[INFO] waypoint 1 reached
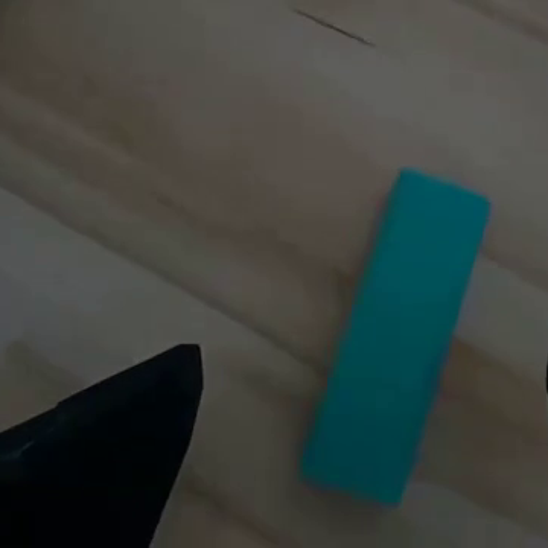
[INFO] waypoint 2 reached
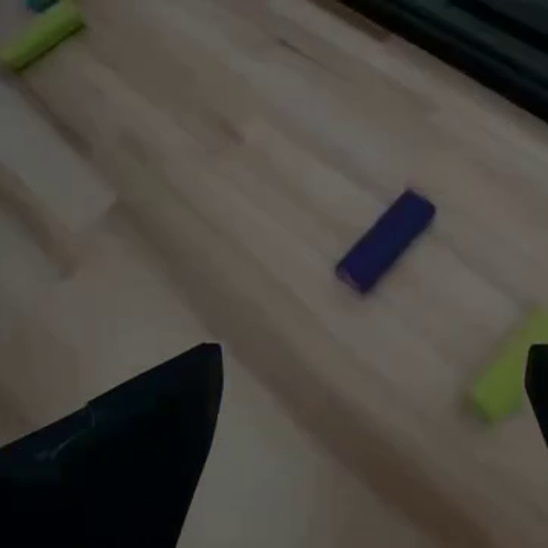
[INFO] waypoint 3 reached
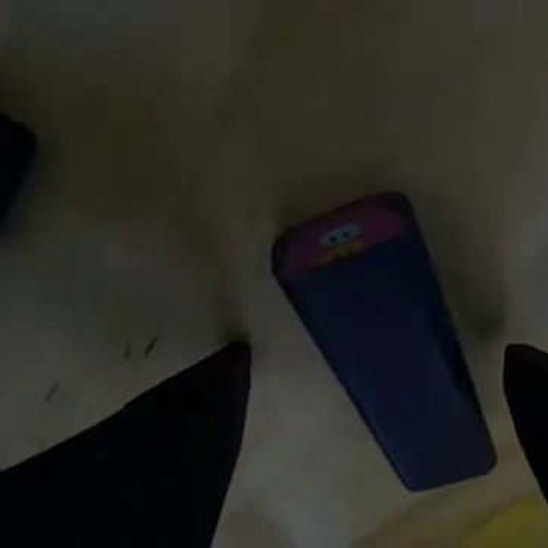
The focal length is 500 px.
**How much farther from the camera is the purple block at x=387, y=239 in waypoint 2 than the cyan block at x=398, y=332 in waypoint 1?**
19.9cm.

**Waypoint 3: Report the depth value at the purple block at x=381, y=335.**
About 8.9cm.

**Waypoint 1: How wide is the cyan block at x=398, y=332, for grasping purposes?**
About 2.4cm.

